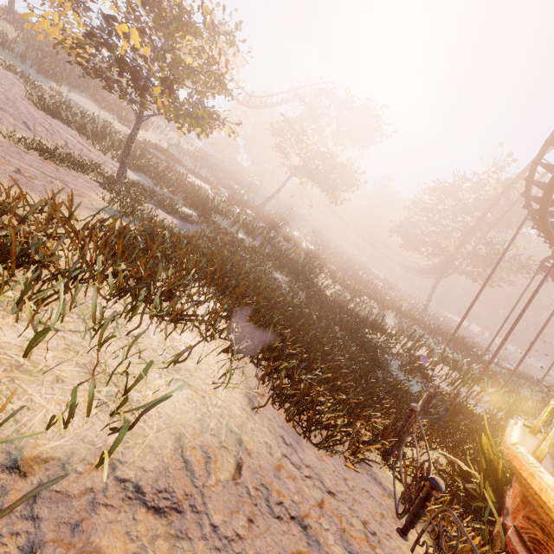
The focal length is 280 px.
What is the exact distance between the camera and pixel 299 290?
454 inches

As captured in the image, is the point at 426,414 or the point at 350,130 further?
the point at 350,130

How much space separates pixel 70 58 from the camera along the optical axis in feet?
92.8

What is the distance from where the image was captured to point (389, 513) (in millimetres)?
3309

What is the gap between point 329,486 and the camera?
9.01ft

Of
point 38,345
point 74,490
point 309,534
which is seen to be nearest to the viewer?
point 74,490

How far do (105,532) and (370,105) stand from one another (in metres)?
34.4

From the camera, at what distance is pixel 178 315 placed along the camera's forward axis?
9.77 ft

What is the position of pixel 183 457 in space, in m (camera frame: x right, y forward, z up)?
(-0.61, 1.82, -1.19)

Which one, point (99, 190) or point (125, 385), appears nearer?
point (125, 385)

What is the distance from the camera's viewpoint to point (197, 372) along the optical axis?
2.63 m

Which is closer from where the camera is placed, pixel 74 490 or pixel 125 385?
pixel 74 490

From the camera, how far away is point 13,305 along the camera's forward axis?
197cm

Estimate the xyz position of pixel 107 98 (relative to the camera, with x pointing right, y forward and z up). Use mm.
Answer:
(-17536, 28703, 18522)

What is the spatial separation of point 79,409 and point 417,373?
1112 centimetres

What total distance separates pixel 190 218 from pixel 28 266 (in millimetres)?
9082

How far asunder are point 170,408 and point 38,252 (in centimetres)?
177

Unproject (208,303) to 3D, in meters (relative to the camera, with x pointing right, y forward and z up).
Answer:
(-1.04, 4.20, -0.40)

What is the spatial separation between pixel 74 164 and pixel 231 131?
213 inches

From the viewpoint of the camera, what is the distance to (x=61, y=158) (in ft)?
30.4

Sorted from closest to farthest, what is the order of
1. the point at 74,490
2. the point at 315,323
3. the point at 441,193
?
the point at 74,490 < the point at 315,323 < the point at 441,193

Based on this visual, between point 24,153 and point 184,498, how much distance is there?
10369 millimetres

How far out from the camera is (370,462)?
14.1ft
